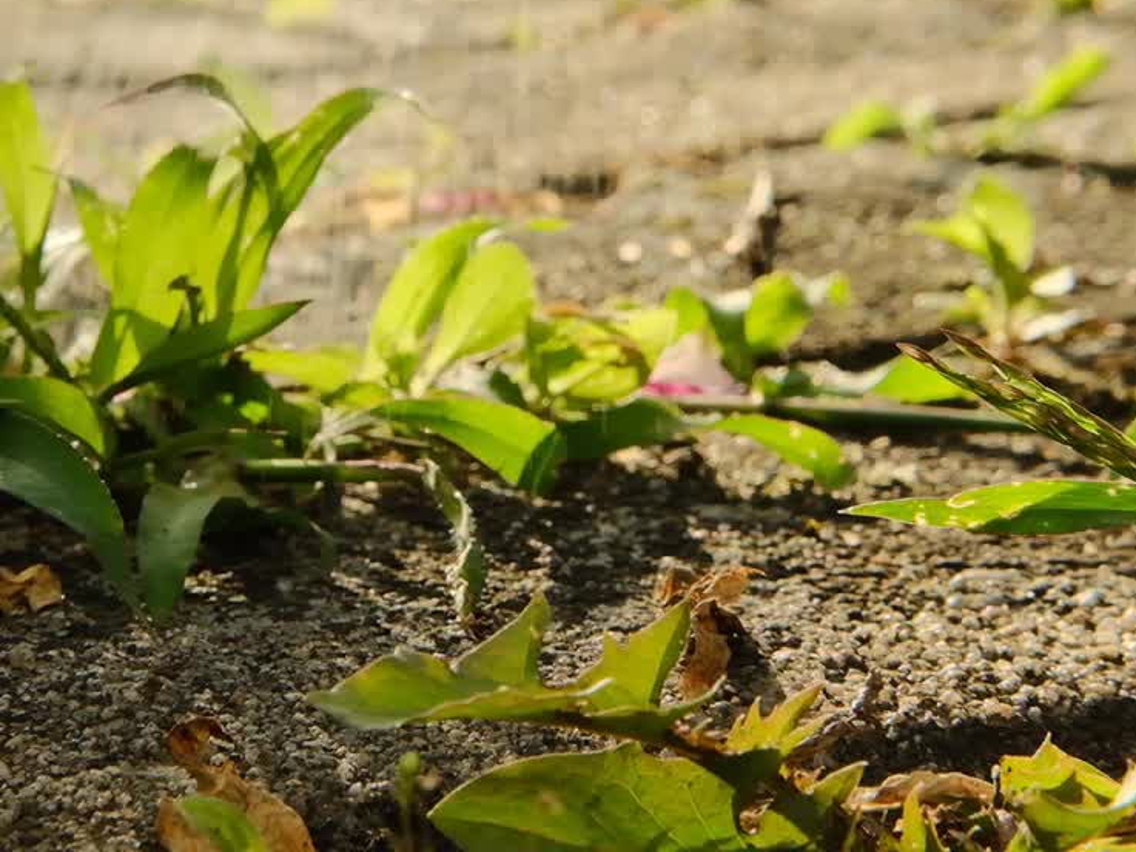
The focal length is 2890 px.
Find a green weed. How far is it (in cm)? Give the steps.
Pixel: (1005, 264)
Endpoints: (971, 185), (1035, 338)
Span in pixels = √((1035 − 971)² + (338 − 185)²) = 166 px
True span ≈ 3.1 cm
Depth = focal length × true span / span in pixels = 2890 × 3.1 / 166 = 54.0 cm
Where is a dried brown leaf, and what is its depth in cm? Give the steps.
Pixel: (224, 789)
Endpoints: (162, 738), (315, 851)
Span in pixels = √((315 − 162)² + (851 − 738)²) = 190 px
True span ≈ 2.4 cm
Depth = focal length × true span / span in pixels = 2890 × 2.4 / 190 = 36.5 cm
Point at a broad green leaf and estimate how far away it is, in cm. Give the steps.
Pixel: (520, 684)
Endpoints: (310, 697), (674, 664)
Span in pixels = √((674 − 310)² + (697 − 664)²) = 365 px
True span ≈ 4.5 cm
Depth = focal length × true span / span in pixels = 2890 × 4.5 / 365 = 35.6 cm
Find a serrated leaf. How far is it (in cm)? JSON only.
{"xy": [1036, 507], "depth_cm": 38.7}
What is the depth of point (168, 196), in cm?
43.8
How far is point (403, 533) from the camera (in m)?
0.448
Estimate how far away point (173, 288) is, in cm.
43.0
